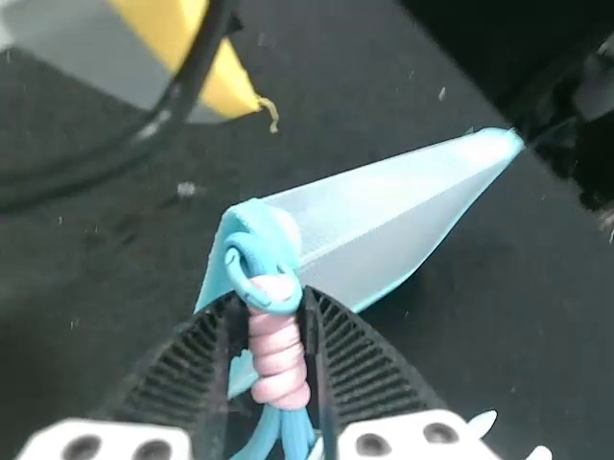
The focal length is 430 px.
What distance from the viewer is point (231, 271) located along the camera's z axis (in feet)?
0.38

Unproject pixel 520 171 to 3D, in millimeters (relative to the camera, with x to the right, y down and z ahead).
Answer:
(207, -51, 415)

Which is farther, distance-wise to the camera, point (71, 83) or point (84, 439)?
point (71, 83)

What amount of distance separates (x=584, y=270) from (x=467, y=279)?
125 millimetres

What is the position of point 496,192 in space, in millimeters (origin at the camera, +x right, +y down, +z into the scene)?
(176, -30, 395)

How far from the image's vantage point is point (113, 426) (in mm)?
73

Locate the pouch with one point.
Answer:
(385, 211)

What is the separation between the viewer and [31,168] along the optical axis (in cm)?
28.4

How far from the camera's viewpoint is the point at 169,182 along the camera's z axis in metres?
0.31

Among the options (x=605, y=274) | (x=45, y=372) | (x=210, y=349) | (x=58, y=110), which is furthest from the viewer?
(x=605, y=274)

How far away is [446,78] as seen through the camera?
1.458 ft

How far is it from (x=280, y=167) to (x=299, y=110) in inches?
2.44

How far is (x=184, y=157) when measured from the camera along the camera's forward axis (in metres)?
0.32

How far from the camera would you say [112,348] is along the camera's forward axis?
0.25 metres

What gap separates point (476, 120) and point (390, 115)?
0.10 meters

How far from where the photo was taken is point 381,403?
0.08 m

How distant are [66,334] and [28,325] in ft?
0.07
